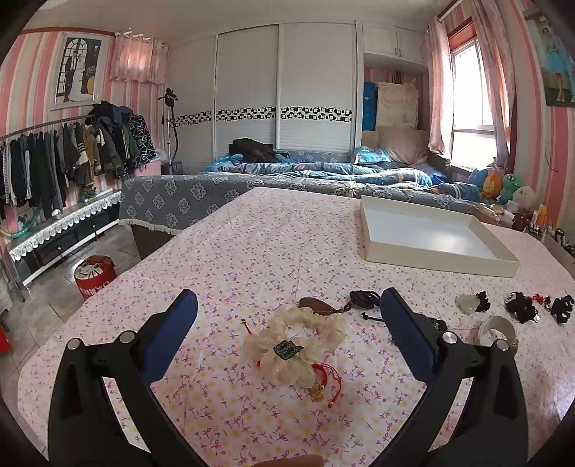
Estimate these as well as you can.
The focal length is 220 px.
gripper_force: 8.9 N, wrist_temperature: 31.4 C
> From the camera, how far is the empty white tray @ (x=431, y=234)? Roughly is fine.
Approx. 40 cm
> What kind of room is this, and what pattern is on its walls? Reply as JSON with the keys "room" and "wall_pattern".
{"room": "bedroom", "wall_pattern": "pink and white stripes"}
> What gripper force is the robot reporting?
The gripper force is 8.9 N.
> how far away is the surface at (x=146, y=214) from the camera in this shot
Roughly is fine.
Approx. 108 cm
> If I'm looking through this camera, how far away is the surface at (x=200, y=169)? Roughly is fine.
Approx. 312 cm
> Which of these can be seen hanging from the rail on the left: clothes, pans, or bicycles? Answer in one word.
Clothes
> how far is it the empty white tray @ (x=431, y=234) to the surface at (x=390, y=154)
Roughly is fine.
Approx. 223 cm
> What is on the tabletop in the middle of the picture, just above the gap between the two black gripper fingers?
A cream-coloured scrunchie
